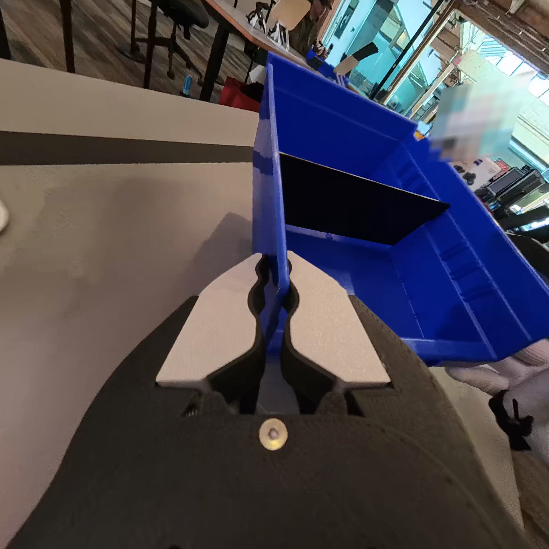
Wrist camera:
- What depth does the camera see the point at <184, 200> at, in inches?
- 10.9 in
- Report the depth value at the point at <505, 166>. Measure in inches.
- 114.7 in
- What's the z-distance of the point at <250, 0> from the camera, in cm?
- 466.4 cm
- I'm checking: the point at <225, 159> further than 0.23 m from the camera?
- Yes
